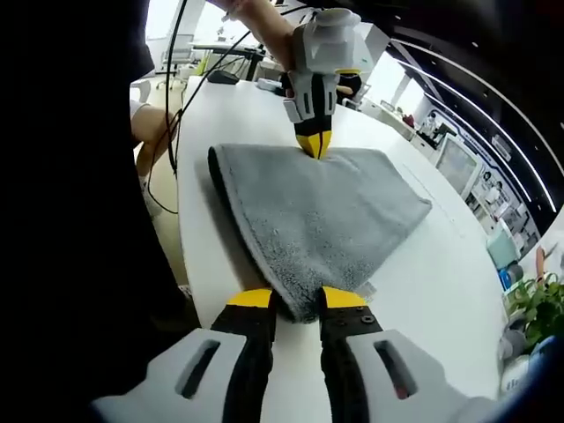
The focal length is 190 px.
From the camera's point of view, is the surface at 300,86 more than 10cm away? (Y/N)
Y
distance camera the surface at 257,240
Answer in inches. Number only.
5
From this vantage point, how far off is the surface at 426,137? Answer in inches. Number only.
87
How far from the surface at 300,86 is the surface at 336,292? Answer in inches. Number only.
8
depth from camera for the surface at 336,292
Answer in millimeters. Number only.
98
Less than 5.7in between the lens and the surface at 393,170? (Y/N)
N
